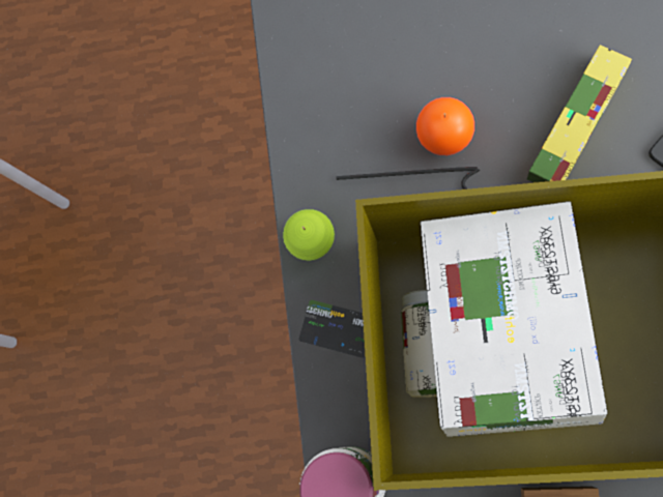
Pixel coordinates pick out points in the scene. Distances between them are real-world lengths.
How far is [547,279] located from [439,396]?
166 mm

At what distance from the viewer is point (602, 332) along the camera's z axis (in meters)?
0.976

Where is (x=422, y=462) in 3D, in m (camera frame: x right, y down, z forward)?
(0.107, 0.253, 0.974)

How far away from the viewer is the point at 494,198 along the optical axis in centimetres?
87.9

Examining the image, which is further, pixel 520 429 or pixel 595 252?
pixel 595 252

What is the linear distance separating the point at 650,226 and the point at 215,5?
1.544m

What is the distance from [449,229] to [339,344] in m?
0.219

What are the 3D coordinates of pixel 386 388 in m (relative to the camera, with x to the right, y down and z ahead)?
(0.067, 0.170, 0.997)

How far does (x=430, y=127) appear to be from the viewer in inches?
39.41

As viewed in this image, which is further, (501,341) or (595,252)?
(595,252)

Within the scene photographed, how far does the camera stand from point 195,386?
78.80 inches

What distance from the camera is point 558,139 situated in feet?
3.285

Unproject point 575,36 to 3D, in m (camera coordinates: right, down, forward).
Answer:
(0.315, -0.274, 1.063)

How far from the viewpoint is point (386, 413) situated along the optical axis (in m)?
0.965

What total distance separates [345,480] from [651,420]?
37.2cm

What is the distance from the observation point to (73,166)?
7.146 ft

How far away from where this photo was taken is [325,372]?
1016 millimetres

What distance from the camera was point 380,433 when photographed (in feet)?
2.824

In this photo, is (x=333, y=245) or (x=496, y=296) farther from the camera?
(x=333, y=245)

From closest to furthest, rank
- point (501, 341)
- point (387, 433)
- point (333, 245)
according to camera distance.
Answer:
1. point (501, 341)
2. point (387, 433)
3. point (333, 245)

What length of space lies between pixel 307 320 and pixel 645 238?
0.424 metres

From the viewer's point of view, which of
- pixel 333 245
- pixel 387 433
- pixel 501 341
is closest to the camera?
pixel 501 341

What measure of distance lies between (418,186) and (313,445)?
1.143 feet
